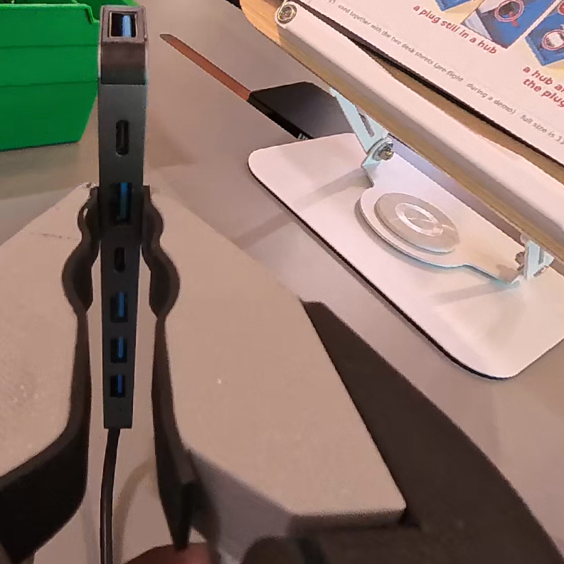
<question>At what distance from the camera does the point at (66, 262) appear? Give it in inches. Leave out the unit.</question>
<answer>3.8</answer>
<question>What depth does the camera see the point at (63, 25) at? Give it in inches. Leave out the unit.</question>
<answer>11.4</answer>
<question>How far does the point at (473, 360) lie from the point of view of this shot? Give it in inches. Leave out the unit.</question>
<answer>14.9</answer>
